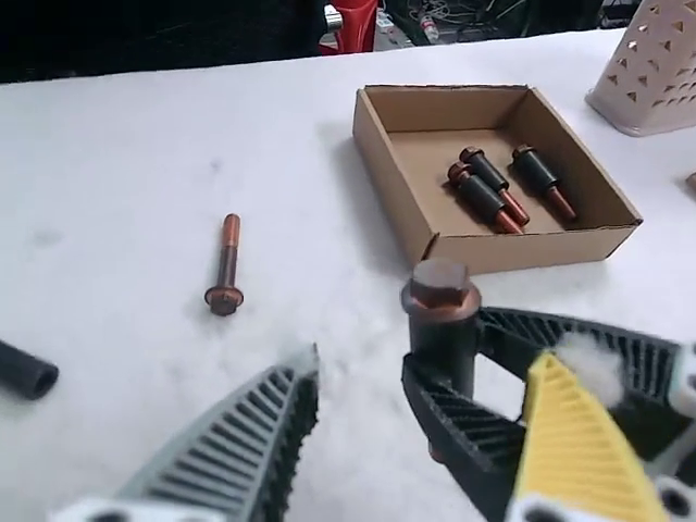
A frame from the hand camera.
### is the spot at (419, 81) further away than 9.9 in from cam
Yes

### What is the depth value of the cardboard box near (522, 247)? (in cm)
30.3 cm

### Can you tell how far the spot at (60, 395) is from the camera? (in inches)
9.5 in

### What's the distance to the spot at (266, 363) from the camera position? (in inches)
10.4 in

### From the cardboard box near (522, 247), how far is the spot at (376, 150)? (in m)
0.118 m

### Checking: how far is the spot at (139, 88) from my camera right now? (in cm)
40.0 cm

